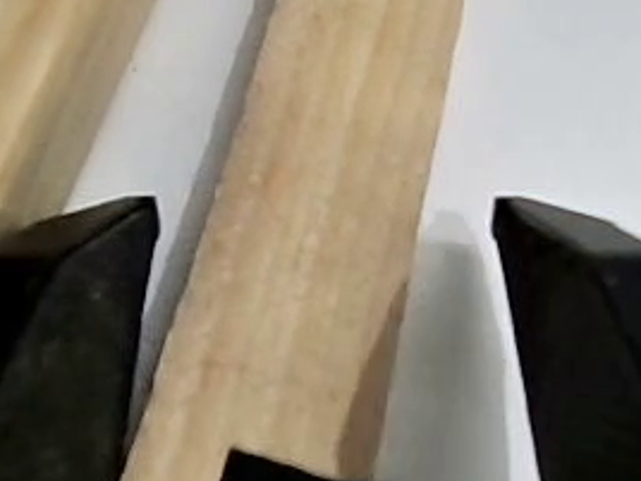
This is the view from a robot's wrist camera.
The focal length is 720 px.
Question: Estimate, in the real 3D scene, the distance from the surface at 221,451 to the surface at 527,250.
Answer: ~1.7 in.

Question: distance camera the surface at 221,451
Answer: ~3.5 in.

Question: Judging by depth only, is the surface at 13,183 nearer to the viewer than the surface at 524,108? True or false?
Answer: True.

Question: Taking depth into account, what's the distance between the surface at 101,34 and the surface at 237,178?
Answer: ~1.2 in.

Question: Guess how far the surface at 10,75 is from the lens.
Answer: ~3.7 in.

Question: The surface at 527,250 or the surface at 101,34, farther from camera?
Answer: The surface at 101,34.

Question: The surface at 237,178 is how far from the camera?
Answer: ~4.0 in.

